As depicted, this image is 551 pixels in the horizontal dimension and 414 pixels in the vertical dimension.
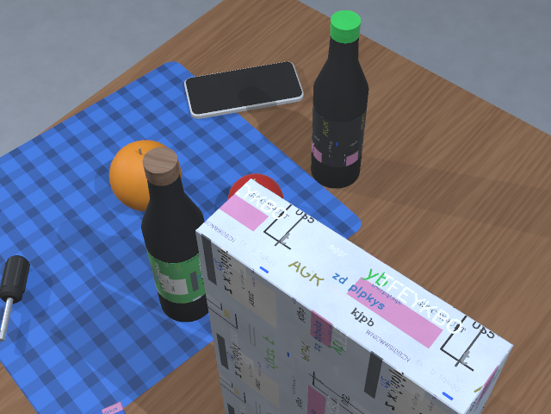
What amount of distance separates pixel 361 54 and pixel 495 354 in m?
0.688

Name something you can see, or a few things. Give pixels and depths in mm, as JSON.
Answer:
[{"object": "bottle", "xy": [173, 238], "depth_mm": 738}]

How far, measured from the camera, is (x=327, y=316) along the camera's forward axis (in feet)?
1.641

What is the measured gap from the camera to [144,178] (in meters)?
0.888

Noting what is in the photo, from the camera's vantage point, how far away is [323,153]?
0.918m

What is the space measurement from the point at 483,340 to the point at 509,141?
1.849 feet

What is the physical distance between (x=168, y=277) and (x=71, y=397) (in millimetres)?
159

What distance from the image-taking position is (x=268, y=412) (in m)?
0.697

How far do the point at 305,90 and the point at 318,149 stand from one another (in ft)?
0.553

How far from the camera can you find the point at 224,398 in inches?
29.81

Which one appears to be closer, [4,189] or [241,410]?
[241,410]

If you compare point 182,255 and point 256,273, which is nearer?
point 256,273

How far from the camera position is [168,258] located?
2.482ft

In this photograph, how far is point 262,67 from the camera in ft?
3.534

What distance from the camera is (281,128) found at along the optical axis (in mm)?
1021

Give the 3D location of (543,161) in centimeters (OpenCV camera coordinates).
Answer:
(32.9, -5.5, 98.2)

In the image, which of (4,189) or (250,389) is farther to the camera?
(4,189)

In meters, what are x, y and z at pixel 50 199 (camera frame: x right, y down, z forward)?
(-0.269, -0.009, 0.958)
